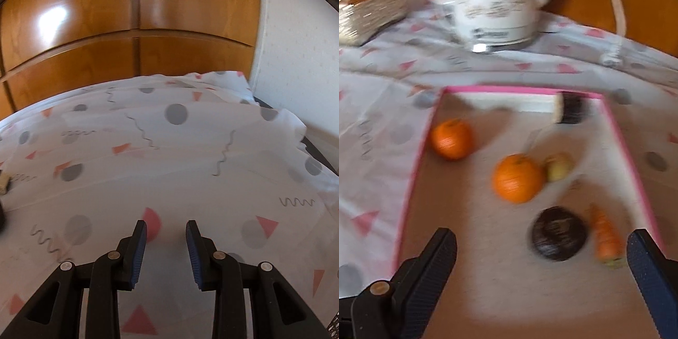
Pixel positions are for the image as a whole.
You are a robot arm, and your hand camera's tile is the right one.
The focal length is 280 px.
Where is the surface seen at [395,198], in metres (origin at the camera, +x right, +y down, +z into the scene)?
(-0.102, 0.026, 0.235)

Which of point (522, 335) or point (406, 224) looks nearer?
point (522, 335)

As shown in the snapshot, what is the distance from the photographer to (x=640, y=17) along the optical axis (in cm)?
42.2

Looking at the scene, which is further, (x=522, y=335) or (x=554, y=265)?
(x=554, y=265)

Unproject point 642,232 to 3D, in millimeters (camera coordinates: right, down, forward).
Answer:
(55, 27, 104)

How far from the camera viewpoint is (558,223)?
7.81 inches

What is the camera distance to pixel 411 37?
45.3 cm

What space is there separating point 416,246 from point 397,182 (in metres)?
0.07

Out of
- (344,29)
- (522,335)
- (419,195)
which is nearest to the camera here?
(522,335)

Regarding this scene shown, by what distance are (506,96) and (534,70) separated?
3.59 inches

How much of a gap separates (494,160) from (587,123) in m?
0.12

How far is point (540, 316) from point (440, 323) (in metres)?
0.07

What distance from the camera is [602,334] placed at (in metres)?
0.16

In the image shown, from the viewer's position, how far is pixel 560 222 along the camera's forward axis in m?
0.20

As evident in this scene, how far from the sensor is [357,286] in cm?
17.9

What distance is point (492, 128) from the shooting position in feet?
0.97

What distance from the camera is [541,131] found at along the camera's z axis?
29.8 cm

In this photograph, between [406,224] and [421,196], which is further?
[421,196]

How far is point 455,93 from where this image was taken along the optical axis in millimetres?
305

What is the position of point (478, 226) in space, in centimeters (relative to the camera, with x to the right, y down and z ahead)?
(-2.4, 4.6, 21.9)

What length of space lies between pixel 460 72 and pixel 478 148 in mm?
141

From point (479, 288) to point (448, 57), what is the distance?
0.34 meters

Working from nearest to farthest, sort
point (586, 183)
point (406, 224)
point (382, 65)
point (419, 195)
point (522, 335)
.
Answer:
point (522, 335) → point (406, 224) → point (419, 195) → point (586, 183) → point (382, 65)
